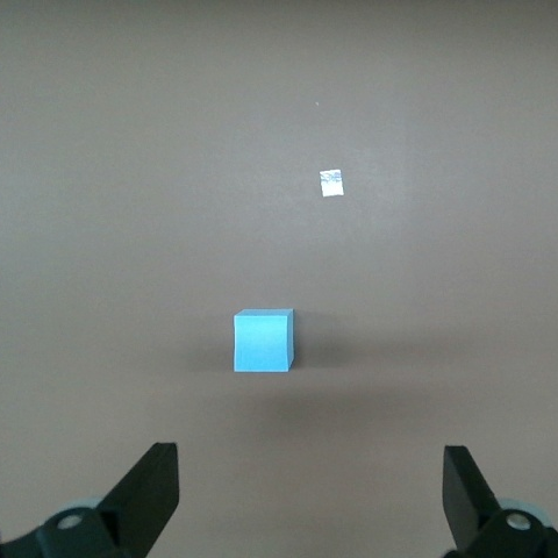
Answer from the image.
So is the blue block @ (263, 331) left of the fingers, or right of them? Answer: left
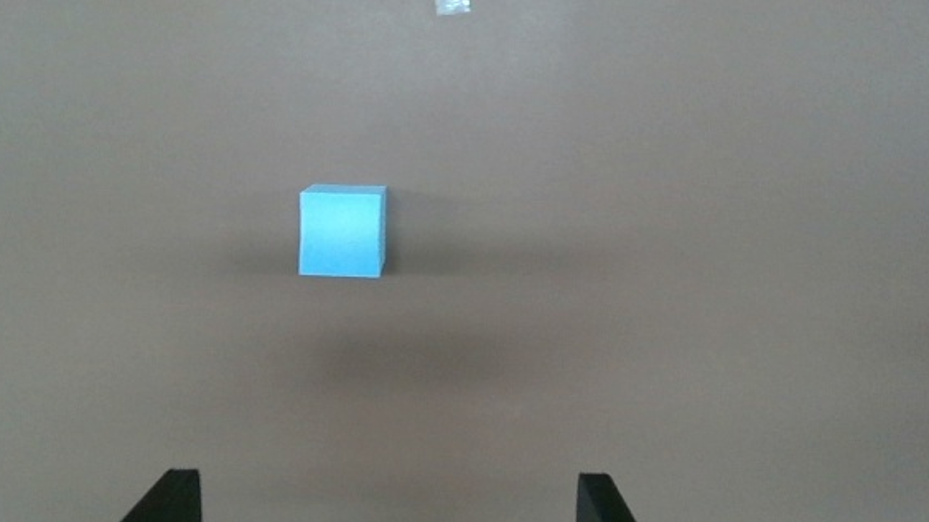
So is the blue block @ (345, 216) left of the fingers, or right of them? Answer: left
